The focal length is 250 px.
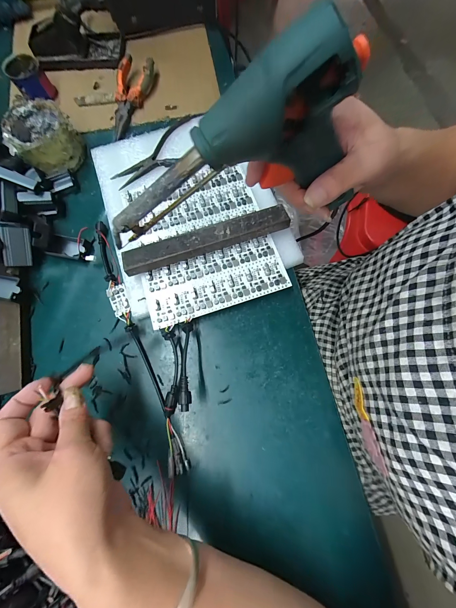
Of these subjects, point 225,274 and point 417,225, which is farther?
point 225,274

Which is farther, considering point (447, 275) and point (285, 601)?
point (285, 601)

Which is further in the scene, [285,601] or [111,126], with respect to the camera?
[111,126]

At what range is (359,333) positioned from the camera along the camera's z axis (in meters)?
0.218

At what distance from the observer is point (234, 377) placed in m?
0.292

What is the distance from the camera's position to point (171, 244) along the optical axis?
29.8 centimetres

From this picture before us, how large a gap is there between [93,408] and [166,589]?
18.1 cm

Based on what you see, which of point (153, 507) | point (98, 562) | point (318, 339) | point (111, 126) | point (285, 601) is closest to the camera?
point (98, 562)

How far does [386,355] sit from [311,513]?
18.9 cm

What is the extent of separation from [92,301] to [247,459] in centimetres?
26.7

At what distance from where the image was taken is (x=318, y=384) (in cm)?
28.5

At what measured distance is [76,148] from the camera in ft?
1.184

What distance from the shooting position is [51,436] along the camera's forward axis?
192mm

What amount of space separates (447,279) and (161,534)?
269 mm

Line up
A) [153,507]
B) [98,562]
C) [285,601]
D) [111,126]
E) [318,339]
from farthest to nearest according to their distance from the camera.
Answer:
[111,126] → [318,339] → [153,507] → [285,601] → [98,562]

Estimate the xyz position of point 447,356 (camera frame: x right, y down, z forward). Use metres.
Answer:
(0.134, 0.032, 0.151)

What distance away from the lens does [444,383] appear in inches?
5.93

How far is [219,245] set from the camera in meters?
0.302

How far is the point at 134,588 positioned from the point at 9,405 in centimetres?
14.9

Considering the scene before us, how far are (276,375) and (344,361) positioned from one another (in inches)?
3.00

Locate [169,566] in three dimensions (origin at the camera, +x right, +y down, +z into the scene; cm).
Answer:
(-4.0, 17.8, 16.8)

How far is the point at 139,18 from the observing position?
39.8cm

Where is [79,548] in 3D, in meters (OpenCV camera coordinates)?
(-0.088, 0.144, 0.146)
